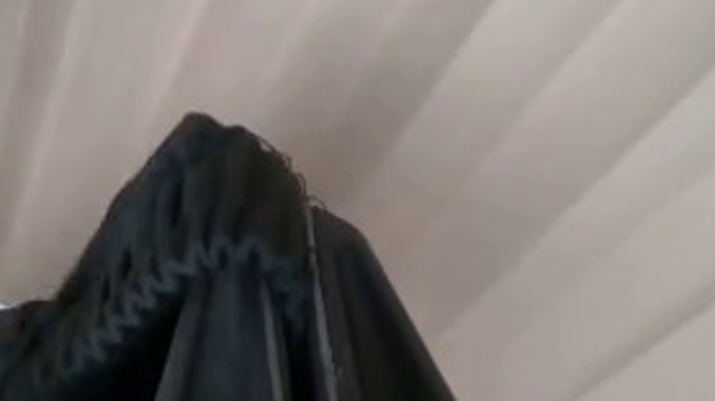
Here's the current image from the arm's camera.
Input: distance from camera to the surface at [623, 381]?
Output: 107 cm
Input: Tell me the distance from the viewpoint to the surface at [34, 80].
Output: 111 cm
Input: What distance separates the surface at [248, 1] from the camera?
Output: 93 cm
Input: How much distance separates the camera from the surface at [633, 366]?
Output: 105 cm
